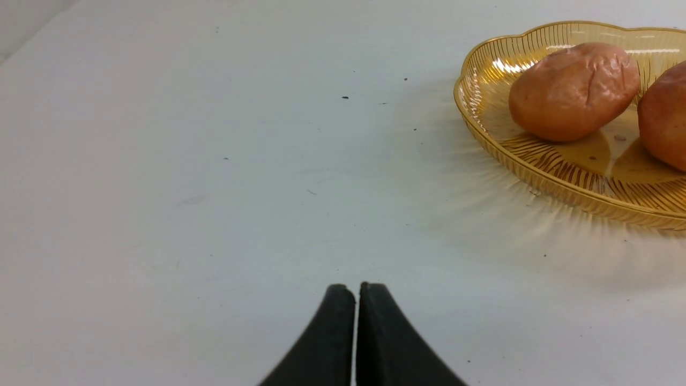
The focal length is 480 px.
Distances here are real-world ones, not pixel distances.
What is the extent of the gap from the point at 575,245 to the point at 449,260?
8.0cm

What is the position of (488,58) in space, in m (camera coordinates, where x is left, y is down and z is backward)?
(-0.121, -0.119, -0.412)

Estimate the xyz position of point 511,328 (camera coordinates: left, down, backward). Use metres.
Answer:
(-0.089, 0.069, -0.259)

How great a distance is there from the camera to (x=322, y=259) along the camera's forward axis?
11.73 inches

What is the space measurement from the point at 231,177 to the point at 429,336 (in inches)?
7.33

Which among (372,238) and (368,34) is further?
(368,34)

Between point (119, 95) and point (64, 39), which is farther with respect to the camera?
point (64, 39)

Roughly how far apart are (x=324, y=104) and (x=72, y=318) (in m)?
0.26

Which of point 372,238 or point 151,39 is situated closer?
point 372,238

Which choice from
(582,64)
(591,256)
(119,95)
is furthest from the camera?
(119,95)

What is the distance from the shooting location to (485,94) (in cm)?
40.2

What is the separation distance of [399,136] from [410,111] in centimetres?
3.8

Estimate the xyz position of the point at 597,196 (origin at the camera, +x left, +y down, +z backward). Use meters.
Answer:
(-0.138, -0.001, -0.266)

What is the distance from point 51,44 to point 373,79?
0.36m

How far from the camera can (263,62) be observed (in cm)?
49.3

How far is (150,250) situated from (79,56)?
0.32 m

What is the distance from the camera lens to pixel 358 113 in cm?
41.7

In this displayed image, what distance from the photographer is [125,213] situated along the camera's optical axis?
0.33 m

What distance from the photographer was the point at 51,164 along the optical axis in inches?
14.81

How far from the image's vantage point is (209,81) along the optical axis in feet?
1.53

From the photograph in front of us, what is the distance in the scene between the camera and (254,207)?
33.4cm

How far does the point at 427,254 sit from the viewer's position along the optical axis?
0.30 m

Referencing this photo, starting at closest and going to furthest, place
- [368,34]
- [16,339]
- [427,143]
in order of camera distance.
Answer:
[16,339], [427,143], [368,34]
